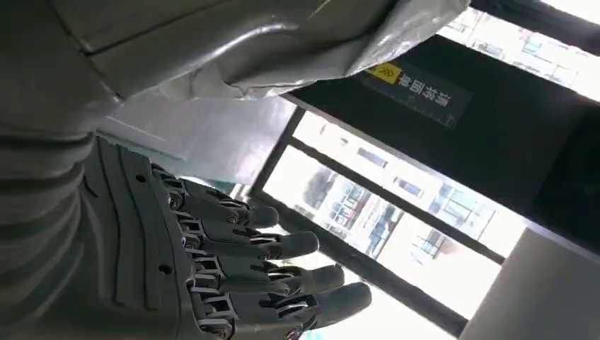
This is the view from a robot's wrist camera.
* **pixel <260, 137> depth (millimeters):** 774
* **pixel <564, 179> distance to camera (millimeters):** 332
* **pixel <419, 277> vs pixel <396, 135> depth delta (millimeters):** 2237
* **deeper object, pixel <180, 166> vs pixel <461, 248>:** pixel <461, 248>
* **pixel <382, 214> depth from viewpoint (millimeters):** 2727
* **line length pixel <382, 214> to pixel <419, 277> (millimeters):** 604
